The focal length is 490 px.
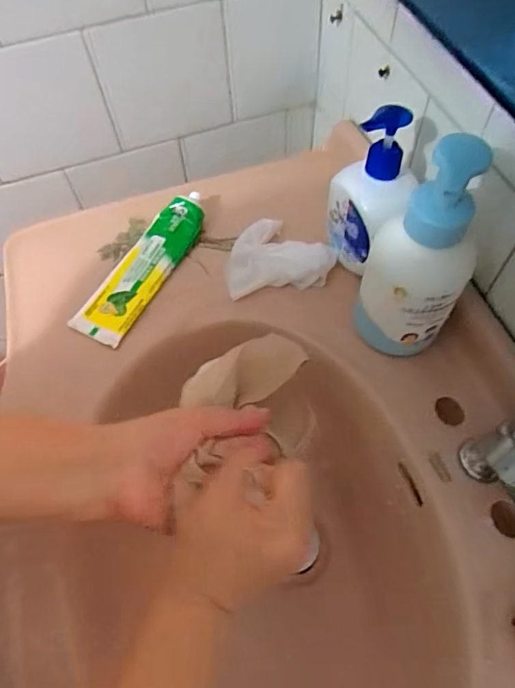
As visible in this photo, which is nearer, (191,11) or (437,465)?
(437,465)

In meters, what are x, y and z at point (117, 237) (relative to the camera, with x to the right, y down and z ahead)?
(-0.155, -0.118, 0.542)

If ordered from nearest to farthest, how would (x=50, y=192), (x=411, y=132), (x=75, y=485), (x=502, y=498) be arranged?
1. (x=75, y=485)
2. (x=502, y=498)
3. (x=411, y=132)
4. (x=50, y=192)

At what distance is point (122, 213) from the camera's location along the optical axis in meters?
0.560

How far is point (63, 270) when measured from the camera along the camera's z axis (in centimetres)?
51.6

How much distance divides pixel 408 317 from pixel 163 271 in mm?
249

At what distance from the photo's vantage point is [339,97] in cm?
59.2

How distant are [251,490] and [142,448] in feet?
0.252

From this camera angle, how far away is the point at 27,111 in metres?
0.554

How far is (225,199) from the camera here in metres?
0.576

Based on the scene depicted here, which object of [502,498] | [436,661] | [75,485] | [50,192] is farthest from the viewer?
[50,192]

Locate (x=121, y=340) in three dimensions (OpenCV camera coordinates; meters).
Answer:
(-0.131, -0.004, 0.470)

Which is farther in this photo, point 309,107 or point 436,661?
point 309,107

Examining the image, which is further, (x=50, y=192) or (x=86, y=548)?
(x=50, y=192)

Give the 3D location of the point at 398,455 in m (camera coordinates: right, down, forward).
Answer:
(0.122, 0.096, 0.422)

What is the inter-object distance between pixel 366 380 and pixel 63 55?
0.459m

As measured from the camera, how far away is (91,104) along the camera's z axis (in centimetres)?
56.9

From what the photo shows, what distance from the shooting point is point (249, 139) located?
67.2cm

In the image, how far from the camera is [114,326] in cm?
47.7

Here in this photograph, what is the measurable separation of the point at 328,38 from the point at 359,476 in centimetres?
48.3

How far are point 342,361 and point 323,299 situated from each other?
0.239ft

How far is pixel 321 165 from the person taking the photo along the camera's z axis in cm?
57.6

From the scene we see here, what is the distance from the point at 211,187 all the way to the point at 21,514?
412mm
